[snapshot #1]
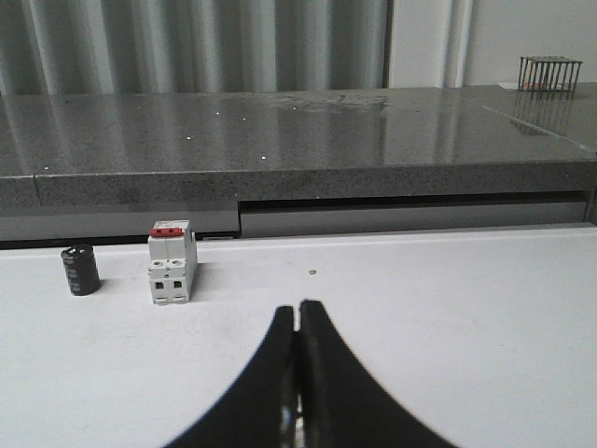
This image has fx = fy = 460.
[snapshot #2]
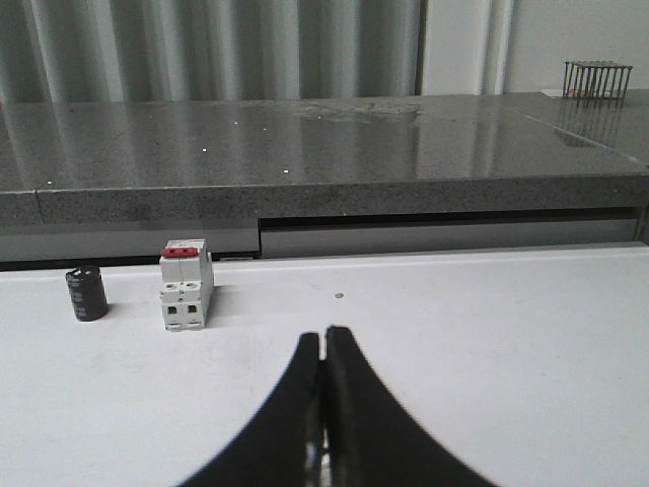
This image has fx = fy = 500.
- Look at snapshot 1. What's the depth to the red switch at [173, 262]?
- Approx. 45.6 centimetres
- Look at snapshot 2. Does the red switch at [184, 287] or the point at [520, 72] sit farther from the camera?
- The point at [520, 72]
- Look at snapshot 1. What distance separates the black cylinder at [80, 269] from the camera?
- Approx. 47.0 centimetres
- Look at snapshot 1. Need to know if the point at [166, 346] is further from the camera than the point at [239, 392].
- Yes
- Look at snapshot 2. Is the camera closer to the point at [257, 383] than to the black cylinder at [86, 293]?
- Yes
